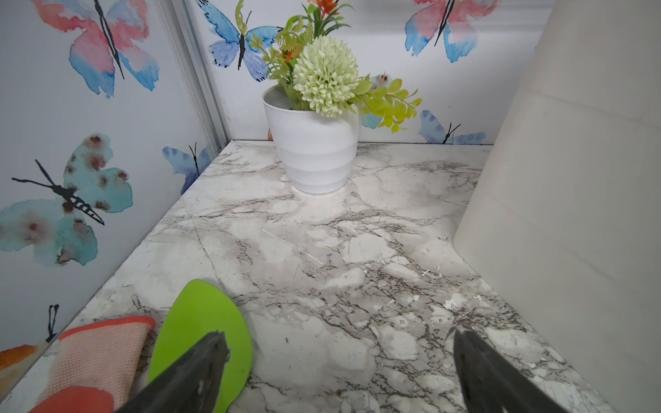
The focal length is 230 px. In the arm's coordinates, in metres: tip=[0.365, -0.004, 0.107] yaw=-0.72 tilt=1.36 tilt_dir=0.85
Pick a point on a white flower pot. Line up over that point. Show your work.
White flower pot: pixel (314, 154)
Where the gripper would land: (335, 411)
Error right in the image ≈ -0.022 m
Error up in the image ≈ 0.213 m
Image right, in the arm's axes = (cos(yaw), sin(yaw)) = (cos(-0.72), sin(-0.72)) = (0.752, -0.659)
Image up, in the arm's axes = (-sin(yaw), cos(yaw)) = (0.659, 0.752)
Move = error right · image right + error up · image up = -0.022 · (0.752, -0.659) + 0.213 · (0.659, 0.752) = (0.124, 0.175) m
Target = tip + move = (0.365, -0.004) + (0.124, 0.175) = (0.489, 0.171) m
Length of the move = √(0.124² + 0.175²) = 0.214 m
Lined up already (within 0.02 m)? 0.214 ≥ 0.02, so no
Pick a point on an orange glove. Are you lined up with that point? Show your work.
Orange glove: pixel (97, 353)
Where the gripper would land: (335, 411)
Error right in the image ≈ -0.179 m
Error up in the image ≈ 0.031 m
Image right, in the arm's axes = (cos(yaw), sin(yaw)) = (cos(-0.72), sin(-0.72)) = (0.752, -0.659)
Image up, in the arm's axes = (-sin(yaw), cos(yaw)) = (0.659, 0.752)
Move = error right · image right + error up · image up = -0.179 · (0.752, -0.659) + 0.031 · (0.659, 0.752) = (-0.114, 0.141) m
Target = tip + move = (0.365, -0.004) + (-0.114, 0.141) = (0.251, 0.137) m
Length of the move = √((-0.114)² + 0.141²) = 0.181 m
Lined up (within 0.02 m)? 0.181 ≥ 0.02, so no
